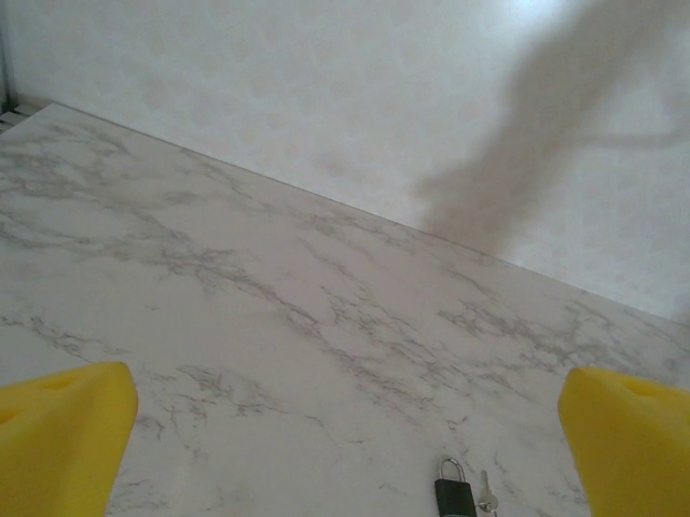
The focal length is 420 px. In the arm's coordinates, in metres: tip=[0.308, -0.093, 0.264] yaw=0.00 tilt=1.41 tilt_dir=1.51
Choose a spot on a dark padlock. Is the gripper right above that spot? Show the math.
Dark padlock: at (454, 495)
Spot straight below the gripper: below the picture
Gap right in the picture ~ 0.192 m
Gap up in the picture ~ 0.090 m
Picture right, in the arm's axes = (cos(yaw), sin(yaw)) = (cos(0.00), sin(0.00)) = (1.000, 0.000)
Picture up, in the arm's axes = (-sin(yaw), cos(yaw)) = (0.000, 1.000)
Move = gap right * picture right + gap up * picture up = 0.192 * (1.000, 0.000) + 0.090 * (0.000, 1.000) = (0.192, 0.090) m
Target = tip + move = (0.308, -0.093) + (0.192, 0.090) = (0.500, -0.003) m
Length of the move = sqrt(0.192**2 + 0.090**2) = 0.212 m
Lined up (within 0.02 m)? 0.212 >= 0.02, so no
